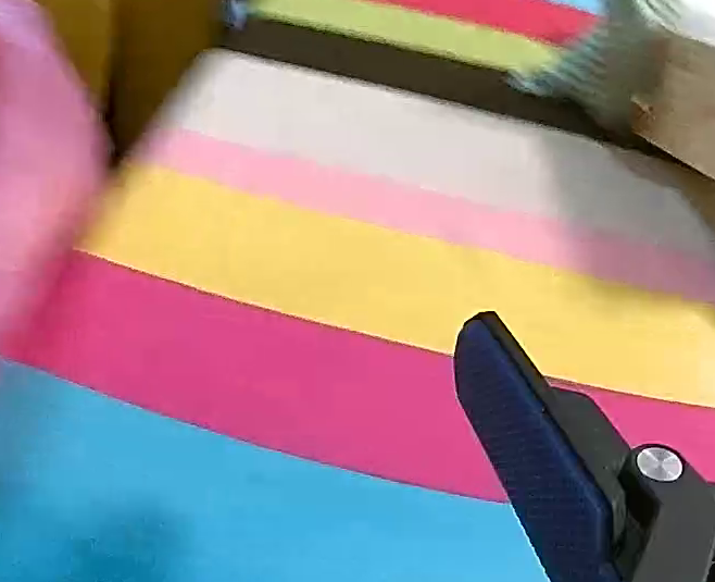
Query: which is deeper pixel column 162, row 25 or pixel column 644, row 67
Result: pixel column 162, row 25
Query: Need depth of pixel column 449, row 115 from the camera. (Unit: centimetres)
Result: 27.8 cm
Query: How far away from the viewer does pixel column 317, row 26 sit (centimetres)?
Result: 31.4 cm
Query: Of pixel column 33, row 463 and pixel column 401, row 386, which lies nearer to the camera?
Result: pixel column 33, row 463
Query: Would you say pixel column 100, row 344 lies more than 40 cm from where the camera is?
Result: no
